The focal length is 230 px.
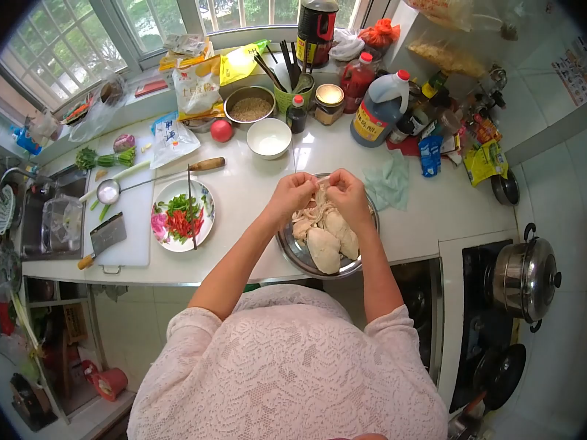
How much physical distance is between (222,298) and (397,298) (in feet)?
1.012

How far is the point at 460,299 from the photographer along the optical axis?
603 millimetres

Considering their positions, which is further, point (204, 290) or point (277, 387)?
point (204, 290)

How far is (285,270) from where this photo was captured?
1.917 ft

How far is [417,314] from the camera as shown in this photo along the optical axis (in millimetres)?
1159

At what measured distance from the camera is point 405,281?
3.871 feet

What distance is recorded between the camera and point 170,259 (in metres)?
0.576

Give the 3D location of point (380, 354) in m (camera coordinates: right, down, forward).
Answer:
(0.120, 0.185, 0.255)

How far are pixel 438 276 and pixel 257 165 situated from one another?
68.1 cm

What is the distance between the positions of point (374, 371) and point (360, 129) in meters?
0.614

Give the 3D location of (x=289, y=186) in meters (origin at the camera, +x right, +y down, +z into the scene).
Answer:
(-0.007, -0.060, 0.398)

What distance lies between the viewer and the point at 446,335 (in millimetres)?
575

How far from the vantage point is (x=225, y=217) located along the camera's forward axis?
1.981ft

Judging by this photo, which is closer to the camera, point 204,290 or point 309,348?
point 309,348

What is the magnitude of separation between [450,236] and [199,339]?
2.553 ft

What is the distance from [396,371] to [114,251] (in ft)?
2.654

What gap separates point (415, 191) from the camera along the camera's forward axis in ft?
2.176

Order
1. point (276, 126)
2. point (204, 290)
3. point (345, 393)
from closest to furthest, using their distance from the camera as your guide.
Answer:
point (345, 393) < point (204, 290) < point (276, 126)

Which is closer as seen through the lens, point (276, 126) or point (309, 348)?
point (309, 348)

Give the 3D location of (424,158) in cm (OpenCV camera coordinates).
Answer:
(42.5, -20.7, 63.0)

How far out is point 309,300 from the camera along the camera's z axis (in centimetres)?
44.7

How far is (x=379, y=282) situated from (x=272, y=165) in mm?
441

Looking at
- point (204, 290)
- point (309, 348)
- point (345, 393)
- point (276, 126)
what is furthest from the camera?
point (276, 126)
